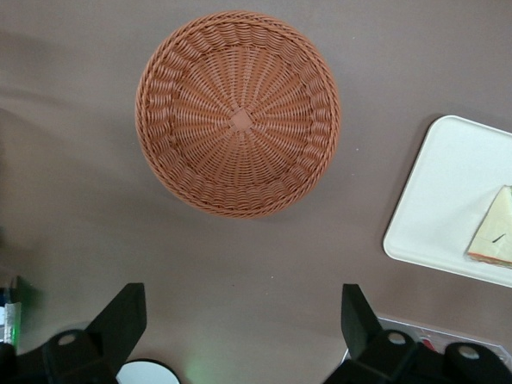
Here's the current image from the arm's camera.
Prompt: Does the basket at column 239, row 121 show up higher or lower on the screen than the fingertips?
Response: The basket at column 239, row 121 is higher in the image.

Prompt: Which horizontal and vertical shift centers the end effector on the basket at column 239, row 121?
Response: The planar move that aligns the end effector with the basket at column 239, row 121 is 3.5 centimetres left and 8.5 centimetres up.

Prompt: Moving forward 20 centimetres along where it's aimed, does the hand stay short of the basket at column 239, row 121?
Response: yep

